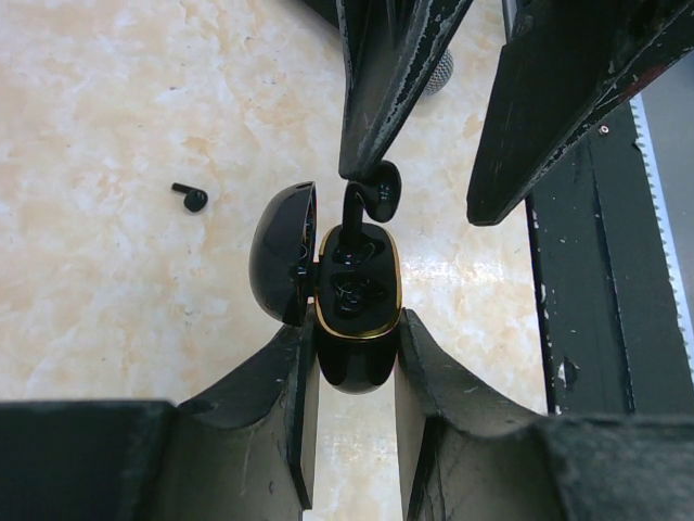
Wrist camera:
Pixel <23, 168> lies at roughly 352 millimeters from the camera.
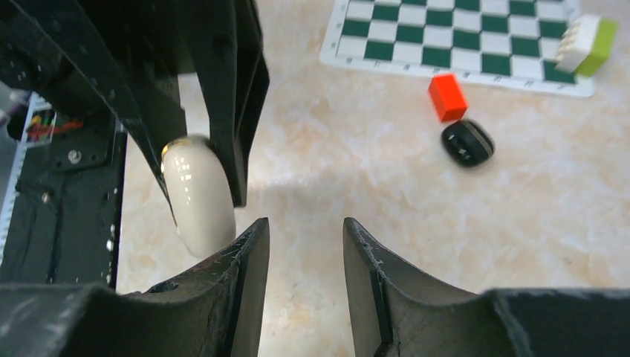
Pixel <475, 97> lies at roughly 387 millimeters from the camera.
